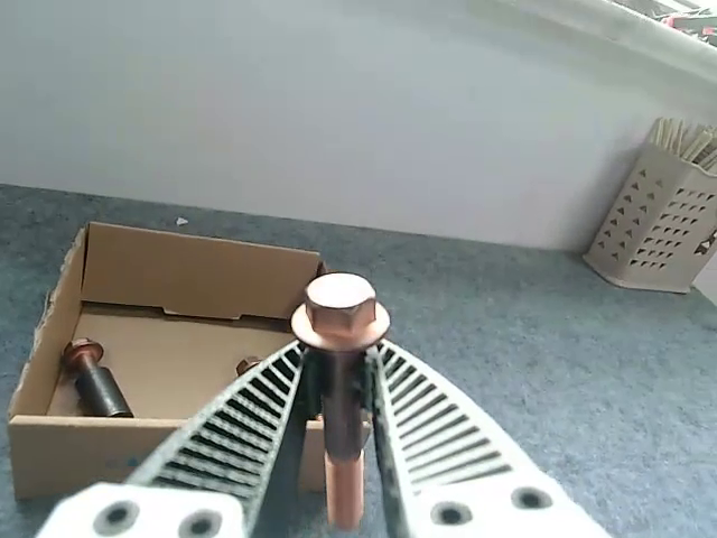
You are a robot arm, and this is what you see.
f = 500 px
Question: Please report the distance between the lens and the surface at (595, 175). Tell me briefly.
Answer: Close to 59.7 cm.

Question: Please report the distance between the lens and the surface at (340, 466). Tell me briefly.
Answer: Close to 12.8 cm.

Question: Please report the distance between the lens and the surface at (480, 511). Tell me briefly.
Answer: Close to 7.1 cm.

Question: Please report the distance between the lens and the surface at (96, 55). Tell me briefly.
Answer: Close to 38.0 cm.

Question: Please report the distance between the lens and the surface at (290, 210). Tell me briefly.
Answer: Close to 50.3 cm.

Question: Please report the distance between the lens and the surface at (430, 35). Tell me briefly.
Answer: Close to 44.4 cm.

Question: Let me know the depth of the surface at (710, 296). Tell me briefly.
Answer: Estimated at 75.8 cm.

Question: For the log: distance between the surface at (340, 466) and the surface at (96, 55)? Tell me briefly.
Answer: Close to 38.0 cm.

